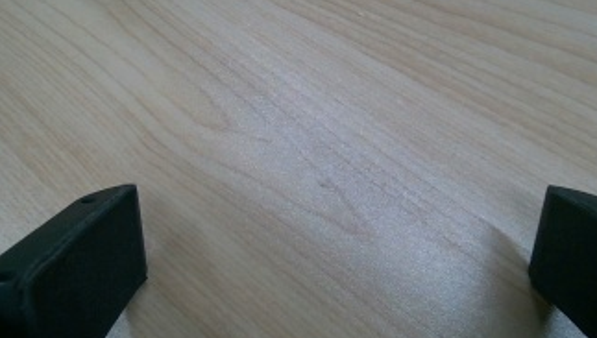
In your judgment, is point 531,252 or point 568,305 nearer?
point 568,305

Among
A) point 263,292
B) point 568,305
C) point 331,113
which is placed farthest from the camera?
point 331,113

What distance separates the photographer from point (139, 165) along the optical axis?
110 mm

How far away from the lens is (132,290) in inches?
3.33

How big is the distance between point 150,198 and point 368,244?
0.06 m

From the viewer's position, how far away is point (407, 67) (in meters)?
0.12

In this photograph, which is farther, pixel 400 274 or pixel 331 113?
pixel 331 113

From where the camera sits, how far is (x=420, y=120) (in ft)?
0.38

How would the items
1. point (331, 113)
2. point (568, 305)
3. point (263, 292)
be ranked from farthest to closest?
point (331, 113) → point (263, 292) → point (568, 305)

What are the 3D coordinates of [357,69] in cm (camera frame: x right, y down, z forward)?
(1.8, -3.1, 12.4)

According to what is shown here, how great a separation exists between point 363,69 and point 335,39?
1.5cm

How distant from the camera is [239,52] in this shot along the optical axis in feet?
0.42

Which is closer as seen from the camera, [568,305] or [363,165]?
[568,305]

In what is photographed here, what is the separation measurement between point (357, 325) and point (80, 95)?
103mm

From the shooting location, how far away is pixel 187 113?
0.12 m

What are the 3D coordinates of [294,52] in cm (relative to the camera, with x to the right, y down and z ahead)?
(-0.1, -3.7, 12.8)

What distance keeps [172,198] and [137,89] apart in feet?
0.13

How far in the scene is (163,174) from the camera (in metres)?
0.11

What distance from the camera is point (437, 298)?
94mm

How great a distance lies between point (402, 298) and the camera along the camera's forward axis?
0.307 ft

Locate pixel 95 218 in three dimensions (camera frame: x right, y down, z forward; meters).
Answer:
(-0.033, 0.008, 0.066)

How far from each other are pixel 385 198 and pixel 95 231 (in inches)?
2.70

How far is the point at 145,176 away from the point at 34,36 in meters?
0.07
